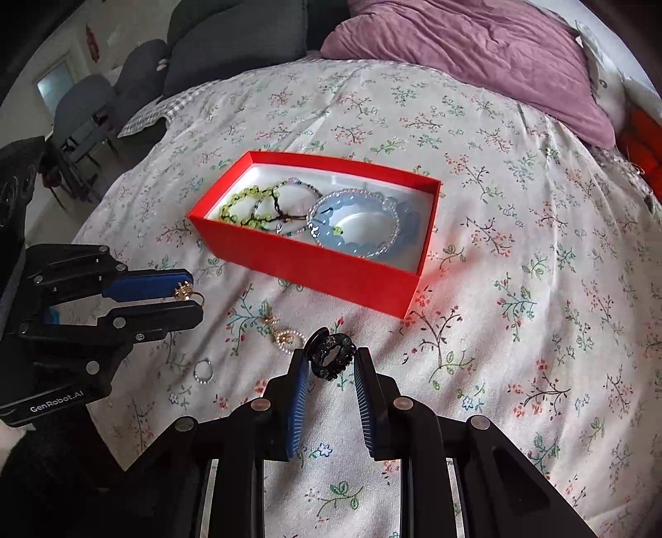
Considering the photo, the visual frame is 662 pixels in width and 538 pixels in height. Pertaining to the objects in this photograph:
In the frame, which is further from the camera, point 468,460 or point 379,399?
point 379,399

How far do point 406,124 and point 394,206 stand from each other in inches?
8.55

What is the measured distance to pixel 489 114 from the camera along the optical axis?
0.902 ft

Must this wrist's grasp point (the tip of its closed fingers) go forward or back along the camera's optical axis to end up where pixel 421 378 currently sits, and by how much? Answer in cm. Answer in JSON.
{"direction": "forward", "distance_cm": 2.5}

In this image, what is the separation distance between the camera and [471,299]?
0.174m

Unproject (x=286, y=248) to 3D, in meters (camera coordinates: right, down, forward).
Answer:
(-0.029, -0.027, 0.159)

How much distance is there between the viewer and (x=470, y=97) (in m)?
0.293

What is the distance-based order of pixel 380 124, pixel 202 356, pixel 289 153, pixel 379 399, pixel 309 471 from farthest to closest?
pixel 380 124 → pixel 289 153 → pixel 202 356 → pixel 309 471 → pixel 379 399

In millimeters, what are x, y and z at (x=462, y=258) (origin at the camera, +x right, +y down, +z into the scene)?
(111, -27, 195)

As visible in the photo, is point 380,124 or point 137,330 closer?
point 137,330

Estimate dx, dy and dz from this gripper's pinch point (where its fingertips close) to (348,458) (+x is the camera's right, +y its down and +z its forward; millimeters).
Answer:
(9, 67, 4)

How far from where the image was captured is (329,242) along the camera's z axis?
16.5 centimetres

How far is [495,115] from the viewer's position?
272 mm

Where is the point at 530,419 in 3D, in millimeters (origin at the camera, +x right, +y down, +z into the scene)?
(142, 92, 124)

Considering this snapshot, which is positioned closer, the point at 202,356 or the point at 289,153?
the point at 202,356

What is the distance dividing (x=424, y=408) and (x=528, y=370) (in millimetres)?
137

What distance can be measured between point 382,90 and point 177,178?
0.355 meters

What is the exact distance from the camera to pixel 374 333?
17.5cm

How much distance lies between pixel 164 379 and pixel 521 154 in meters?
0.492

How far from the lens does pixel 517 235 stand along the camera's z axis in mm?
200

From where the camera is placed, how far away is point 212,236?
0.189 meters

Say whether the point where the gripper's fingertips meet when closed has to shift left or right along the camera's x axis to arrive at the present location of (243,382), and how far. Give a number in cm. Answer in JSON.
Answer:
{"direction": "left", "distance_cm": 6.4}

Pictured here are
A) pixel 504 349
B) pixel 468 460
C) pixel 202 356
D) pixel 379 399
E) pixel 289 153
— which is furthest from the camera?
pixel 289 153

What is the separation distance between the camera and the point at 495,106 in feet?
0.918

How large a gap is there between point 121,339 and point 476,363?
0.692ft

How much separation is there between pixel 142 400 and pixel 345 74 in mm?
575

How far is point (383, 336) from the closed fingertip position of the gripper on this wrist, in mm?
56
